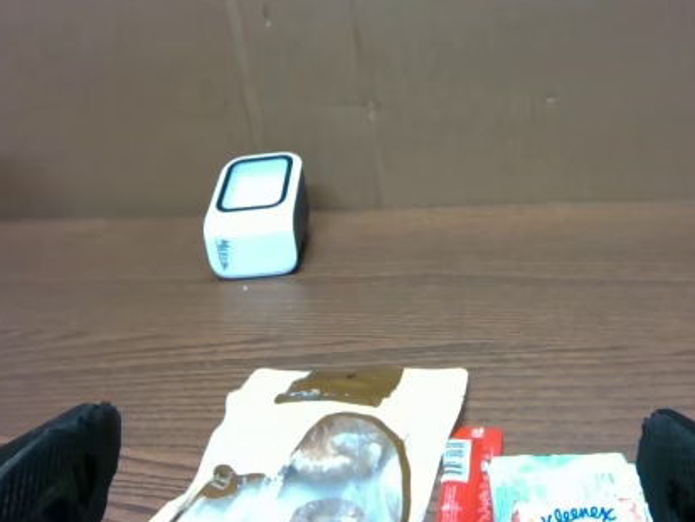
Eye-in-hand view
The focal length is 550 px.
Prompt: Should the TCP slide left or right to align with the red bar wrapper?
Response: Right

Prompt: Estimate the vertical offset, in the end effector's frame, from the end-effector axis to the barcode. Roughly is fine.
Response: Down by 7 in

Prompt: What is the distance between the camera and the red bar wrapper? Roughly is fine.
Response: 11 in

Prompt: My camera shows the red bar wrapper; should I move up or down in this frame to point straight at it?
Response: Down

